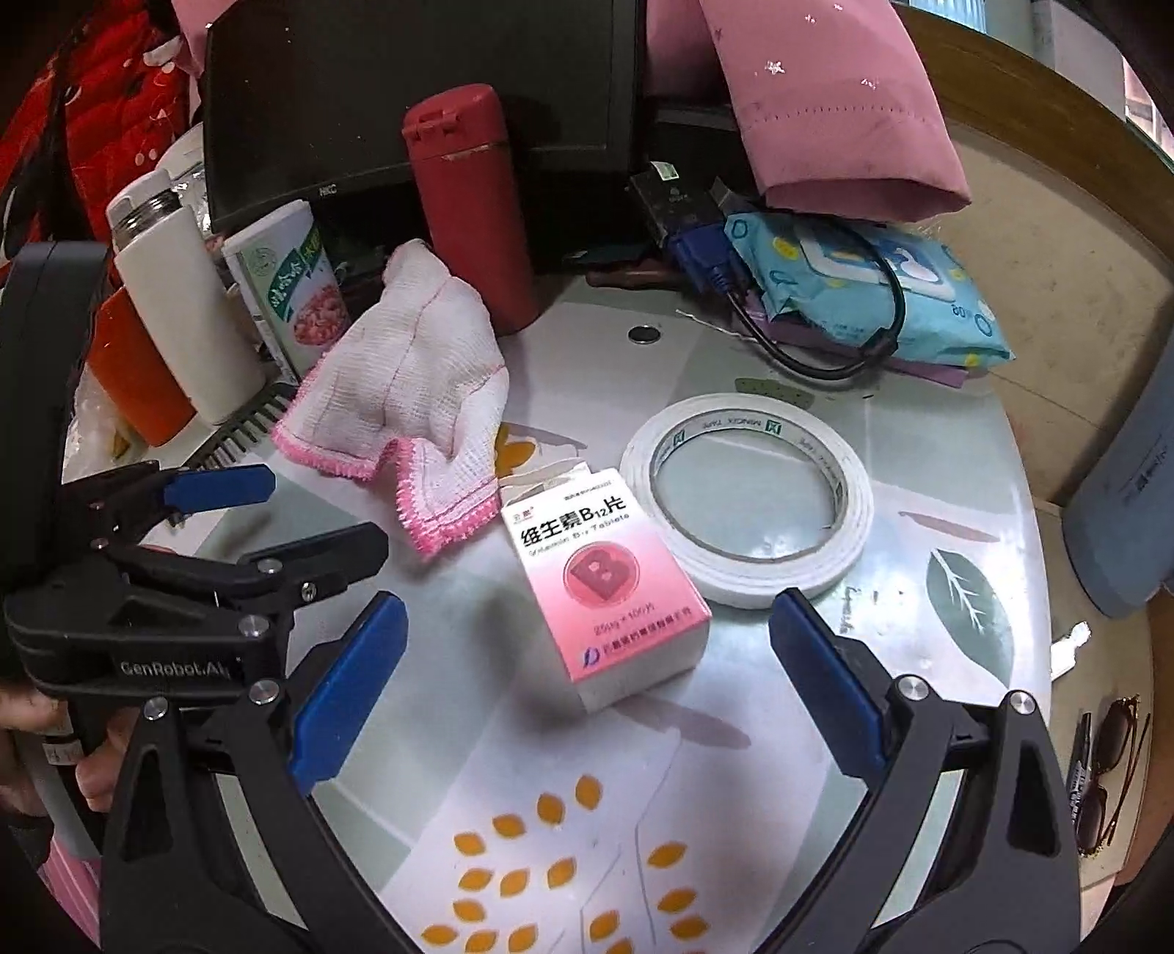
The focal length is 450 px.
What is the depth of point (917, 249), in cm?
20.1
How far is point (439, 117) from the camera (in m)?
0.17
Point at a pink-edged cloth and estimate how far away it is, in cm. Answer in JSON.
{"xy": [412, 412], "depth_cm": 20.3}
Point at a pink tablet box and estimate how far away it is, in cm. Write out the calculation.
Position in the image: (610, 588)
Edge pixels: (543, 612), (673, 557)
Size in the image = √((673 − 543)² + (612 − 557)²) = 141 px
Physical size ≈ 3.6 cm
Depth = focal length × physical size ÷ size in the image = 450 × 3.6 ÷ 141 = 11.5 cm
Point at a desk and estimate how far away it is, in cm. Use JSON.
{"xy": [771, 705], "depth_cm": 11.8}
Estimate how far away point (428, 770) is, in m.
0.11
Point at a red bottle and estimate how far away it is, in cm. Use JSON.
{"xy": [470, 206], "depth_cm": 21.0}
